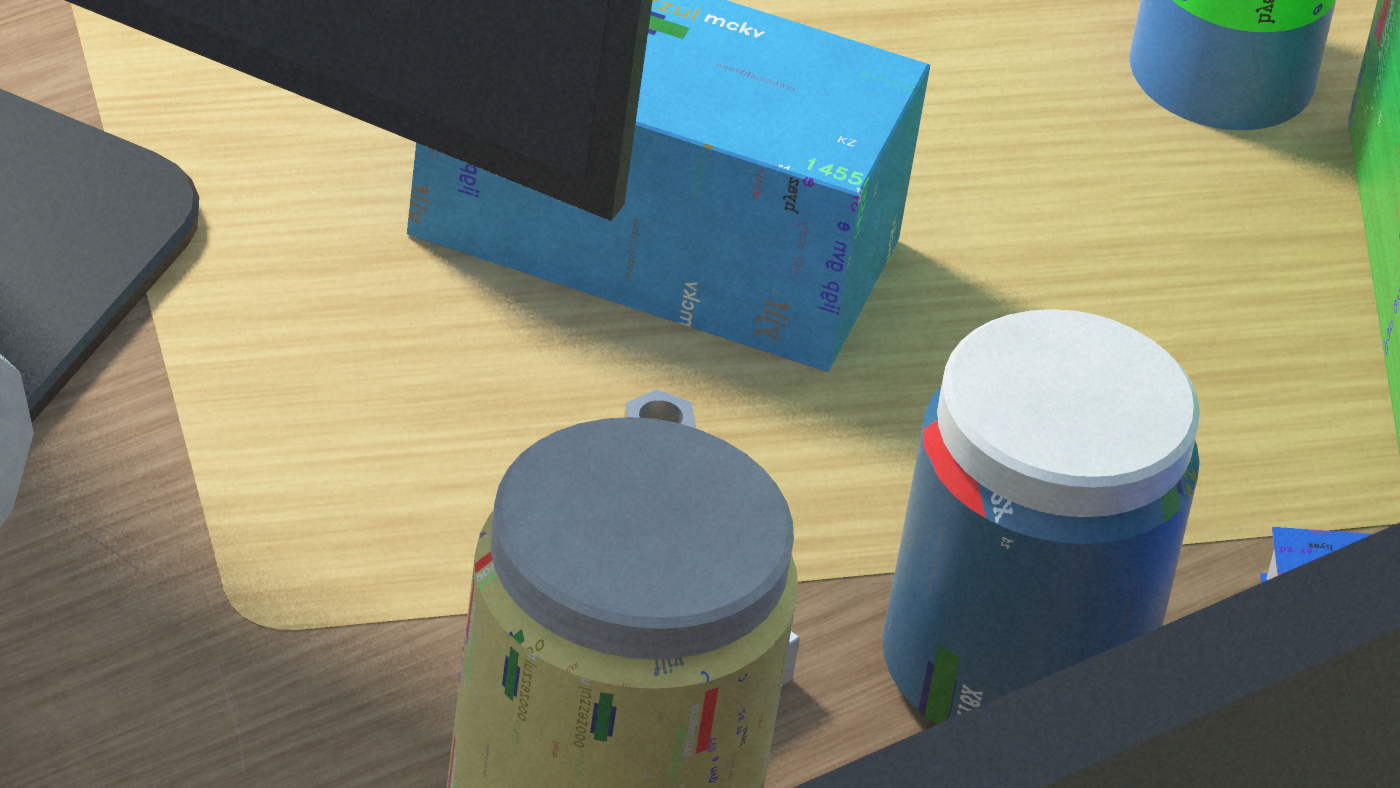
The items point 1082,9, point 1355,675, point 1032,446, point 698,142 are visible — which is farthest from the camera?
point 1082,9

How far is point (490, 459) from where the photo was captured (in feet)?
5.44

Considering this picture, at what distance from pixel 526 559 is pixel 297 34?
186 millimetres

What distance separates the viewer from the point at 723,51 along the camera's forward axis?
1.70 m

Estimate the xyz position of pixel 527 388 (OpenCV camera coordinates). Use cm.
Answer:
(-5.0, -0.2, 168.2)

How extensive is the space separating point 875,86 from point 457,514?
0.593ft

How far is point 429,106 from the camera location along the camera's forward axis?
154.0cm

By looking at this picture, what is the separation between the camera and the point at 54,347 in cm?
165.8

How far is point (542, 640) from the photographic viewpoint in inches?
56.81

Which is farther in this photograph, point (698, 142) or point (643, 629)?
point (698, 142)

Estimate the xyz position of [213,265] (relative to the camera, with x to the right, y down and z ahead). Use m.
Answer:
(-0.144, -0.038, 1.706)

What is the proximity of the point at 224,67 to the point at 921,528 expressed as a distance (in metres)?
0.33

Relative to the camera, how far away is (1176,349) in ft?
5.67

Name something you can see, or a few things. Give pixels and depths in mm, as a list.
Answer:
- box (721, 185): 1670 mm

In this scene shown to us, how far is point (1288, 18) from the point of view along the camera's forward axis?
1.78 meters

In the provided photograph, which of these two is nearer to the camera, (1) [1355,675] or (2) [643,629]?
(1) [1355,675]

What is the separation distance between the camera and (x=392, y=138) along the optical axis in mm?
1758

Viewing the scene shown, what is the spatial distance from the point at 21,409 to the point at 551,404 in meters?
0.28
